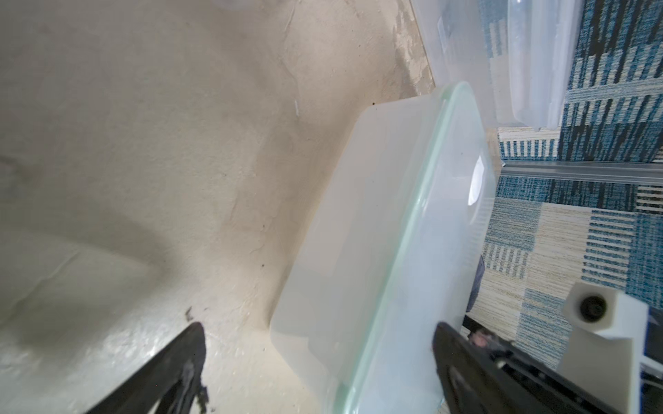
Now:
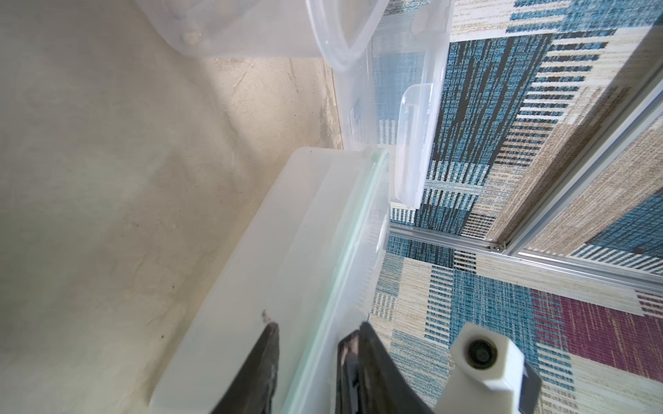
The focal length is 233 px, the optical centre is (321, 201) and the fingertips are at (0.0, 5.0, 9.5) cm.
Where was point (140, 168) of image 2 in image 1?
[218, 127]
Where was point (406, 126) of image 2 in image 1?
[522, 23]
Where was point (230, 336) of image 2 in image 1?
[325, 278]
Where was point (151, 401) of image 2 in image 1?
[270, 323]
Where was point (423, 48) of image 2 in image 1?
out of view
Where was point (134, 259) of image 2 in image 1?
[229, 203]
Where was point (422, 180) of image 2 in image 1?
[559, 91]
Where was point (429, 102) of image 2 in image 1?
out of view
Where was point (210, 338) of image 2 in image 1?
[309, 275]
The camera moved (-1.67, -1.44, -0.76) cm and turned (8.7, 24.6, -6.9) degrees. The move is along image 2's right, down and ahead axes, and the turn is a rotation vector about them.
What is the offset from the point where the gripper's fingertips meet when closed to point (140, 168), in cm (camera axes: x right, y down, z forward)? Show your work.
Same point in image 1: (218, 127)
Lens distortion: small
With the camera's turn undone = (218, 127) rotated by (-8.7, -24.6, 6.9) degrees = (82, 124)
Shift in x = 82 - 140 = -58 px
Pixels from centre = 82 - 321 = -239 px
Depth = (focal length × move right - pixels from centre × move ahead) / shift = (233 × (-1.67) - (-239) × (-0.76)) / (-58) = (-389.11 - 181.64) / (-58) = -570.75 / (-58) = 9.8 cm
Right of the camera = (x - centre x) × depth / focal length = (140 - 321) × 9.8 / 233 = -7.6 cm
Down from the camera = (y - centre y) × depth / focal length = (168 - 201) × 9.8 / 233 = -1.4 cm
Offset = (right, down, depth) - fingertips = (-7.6, -1.4, 9.8) - (0.0, 5.0, 9.5) = (-7.6, -6.4, 0.3) cm
Between the fingers? no
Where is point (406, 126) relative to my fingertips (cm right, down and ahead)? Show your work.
Same point in image 1: (522, 23)
Lens distortion: small, but non-square pixels can throw off triangulation
Depth by eye ≈ 24.0 cm
Right of the camera ≈ 8.8 cm
Down from the camera ≈ -7.2 cm
Offset = (right, down, depth) - fingertips = (8.8, -7.2, 24.0) - (0.0, 5.0, 9.5) = (8.8, -12.2, 14.5) cm
Between the fingers? no
